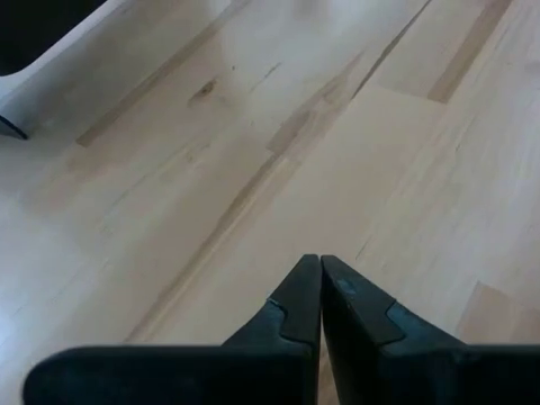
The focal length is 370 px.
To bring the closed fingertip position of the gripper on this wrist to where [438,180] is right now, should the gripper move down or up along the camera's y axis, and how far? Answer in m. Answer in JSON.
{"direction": "up", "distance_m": 0.030}

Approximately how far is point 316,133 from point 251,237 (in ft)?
0.213

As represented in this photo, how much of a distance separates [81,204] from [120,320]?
0.071m

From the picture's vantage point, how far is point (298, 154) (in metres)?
0.178

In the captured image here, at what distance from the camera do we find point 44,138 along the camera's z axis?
227mm

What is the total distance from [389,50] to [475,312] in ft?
0.504

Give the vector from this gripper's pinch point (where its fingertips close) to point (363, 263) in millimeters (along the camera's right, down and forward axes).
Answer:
(21, 4, 32)

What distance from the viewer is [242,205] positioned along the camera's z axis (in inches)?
6.62

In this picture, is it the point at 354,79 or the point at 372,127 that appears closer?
the point at 372,127

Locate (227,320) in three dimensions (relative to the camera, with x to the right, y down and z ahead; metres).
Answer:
(-0.016, 0.045, 0.139)

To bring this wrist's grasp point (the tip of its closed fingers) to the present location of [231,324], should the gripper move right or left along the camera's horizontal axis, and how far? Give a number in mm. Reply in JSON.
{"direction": "left", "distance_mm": 30}

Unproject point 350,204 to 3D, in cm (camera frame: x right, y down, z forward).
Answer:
(3.5, 0.1, 15.7)

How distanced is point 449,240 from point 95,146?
0.627ft

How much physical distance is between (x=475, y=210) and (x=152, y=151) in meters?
0.161

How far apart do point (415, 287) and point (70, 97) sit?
0.241m

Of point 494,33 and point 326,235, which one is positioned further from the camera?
point 494,33

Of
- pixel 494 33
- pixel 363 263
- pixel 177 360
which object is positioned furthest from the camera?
pixel 494 33

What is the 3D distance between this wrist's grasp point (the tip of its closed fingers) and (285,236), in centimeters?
4.7

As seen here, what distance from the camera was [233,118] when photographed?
0.203 m

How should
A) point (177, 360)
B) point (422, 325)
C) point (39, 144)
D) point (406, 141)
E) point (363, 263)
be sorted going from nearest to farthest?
point (177, 360)
point (422, 325)
point (363, 263)
point (406, 141)
point (39, 144)

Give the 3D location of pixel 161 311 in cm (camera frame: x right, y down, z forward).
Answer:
(-4.3, 4.3, 14.7)

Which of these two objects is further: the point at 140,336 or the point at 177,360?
the point at 140,336

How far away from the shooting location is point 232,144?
7.54 inches

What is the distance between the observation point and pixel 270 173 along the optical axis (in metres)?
0.175

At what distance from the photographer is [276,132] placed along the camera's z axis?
0.190 metres

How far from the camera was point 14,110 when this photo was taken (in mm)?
251

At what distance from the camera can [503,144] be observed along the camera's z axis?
157 millimetres
